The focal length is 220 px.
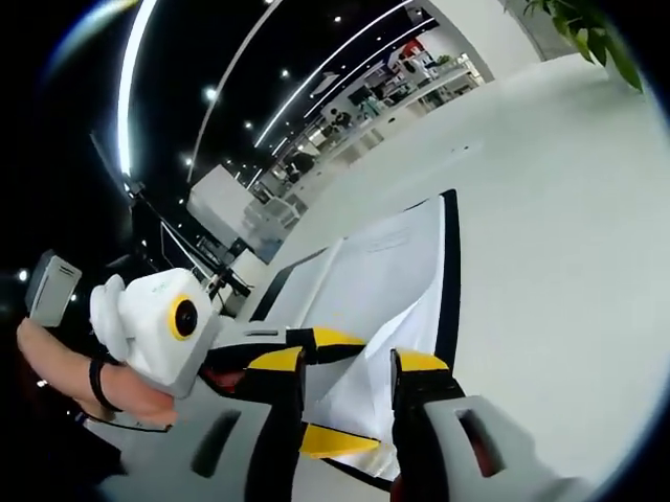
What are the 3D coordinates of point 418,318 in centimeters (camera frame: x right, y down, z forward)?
(5.8, 4.8, 16.0)

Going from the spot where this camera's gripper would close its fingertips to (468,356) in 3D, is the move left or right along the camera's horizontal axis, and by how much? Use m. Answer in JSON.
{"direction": "right", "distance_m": 0.078}

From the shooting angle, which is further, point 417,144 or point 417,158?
point 417,144

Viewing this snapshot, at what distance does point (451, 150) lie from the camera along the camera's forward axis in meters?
0.34

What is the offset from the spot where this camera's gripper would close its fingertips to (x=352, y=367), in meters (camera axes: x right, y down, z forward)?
(0.003, 0.030, 0.040)

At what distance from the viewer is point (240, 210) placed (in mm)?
4183

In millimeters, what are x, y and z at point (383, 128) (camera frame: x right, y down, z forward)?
(421, -1333, 2004)

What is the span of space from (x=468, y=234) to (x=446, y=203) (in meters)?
0.07

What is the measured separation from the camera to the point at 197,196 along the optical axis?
12.277 ft

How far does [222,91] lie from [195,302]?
3.91 meters

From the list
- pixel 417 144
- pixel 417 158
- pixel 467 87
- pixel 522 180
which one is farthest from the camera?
pixel 467 87

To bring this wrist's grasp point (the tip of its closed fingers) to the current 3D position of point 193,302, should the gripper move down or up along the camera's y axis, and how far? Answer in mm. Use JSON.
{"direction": "up", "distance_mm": 33}

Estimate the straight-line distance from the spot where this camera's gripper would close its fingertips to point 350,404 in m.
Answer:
0.05

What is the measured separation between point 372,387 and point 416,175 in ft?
1.19

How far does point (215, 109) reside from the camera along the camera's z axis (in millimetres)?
2661

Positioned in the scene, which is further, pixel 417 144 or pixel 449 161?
pixel 417 144

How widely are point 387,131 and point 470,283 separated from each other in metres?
2.31

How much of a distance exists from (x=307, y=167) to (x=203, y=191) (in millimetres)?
2368

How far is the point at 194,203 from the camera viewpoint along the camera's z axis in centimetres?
390.2

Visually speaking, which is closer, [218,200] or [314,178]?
[314,178]

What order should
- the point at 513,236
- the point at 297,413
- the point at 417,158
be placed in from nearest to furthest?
the point at 297,413
the point at 513,236
the point at 417,158

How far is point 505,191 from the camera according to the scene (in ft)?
0.60

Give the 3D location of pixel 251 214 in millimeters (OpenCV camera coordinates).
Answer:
(-1694, -762, 3810)

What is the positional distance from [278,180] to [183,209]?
2.40m

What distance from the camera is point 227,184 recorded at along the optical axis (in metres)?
4.25

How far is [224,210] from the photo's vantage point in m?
4.00

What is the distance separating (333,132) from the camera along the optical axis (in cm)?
469.8
